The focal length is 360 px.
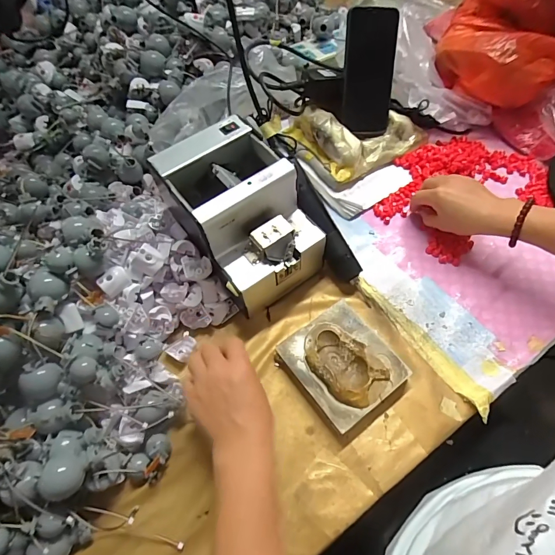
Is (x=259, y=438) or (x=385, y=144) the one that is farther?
(x=385, y=144)

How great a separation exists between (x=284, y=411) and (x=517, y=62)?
593mm

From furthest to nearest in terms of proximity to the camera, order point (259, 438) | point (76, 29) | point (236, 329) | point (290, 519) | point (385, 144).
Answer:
point (76, 29) > point (385, 144) > point (236, 329) > point (290, 519) > point (259, 438)

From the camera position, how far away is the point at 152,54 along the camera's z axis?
24.82 inches

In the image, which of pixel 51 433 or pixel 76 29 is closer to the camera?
pixel 51 433

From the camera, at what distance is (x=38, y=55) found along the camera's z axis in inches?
27.66

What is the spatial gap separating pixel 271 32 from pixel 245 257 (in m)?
0.57

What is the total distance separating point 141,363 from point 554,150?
2.226 ft

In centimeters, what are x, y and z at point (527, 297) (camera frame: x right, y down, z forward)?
(32.1, 2.5, 46.3)

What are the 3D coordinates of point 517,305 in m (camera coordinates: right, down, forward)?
(0.304, 0.035, 0.456)

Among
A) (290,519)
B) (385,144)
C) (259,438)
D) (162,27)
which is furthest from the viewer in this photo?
(162,27)

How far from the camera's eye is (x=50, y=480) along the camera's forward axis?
32.1 cm

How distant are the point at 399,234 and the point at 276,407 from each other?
0.30m

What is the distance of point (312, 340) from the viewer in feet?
1.37

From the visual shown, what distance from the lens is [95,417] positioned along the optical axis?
39.0cm

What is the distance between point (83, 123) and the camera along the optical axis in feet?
2.12

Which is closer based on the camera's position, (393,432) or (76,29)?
(393,432)

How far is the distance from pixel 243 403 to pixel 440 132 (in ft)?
1.80

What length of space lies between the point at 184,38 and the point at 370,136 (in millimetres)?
384

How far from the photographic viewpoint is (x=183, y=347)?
442 mm

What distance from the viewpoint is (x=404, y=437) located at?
0.38 metres

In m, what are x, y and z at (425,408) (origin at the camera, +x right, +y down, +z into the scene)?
(0.164, 0.144, 0.398)

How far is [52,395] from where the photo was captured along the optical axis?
1.211 feet
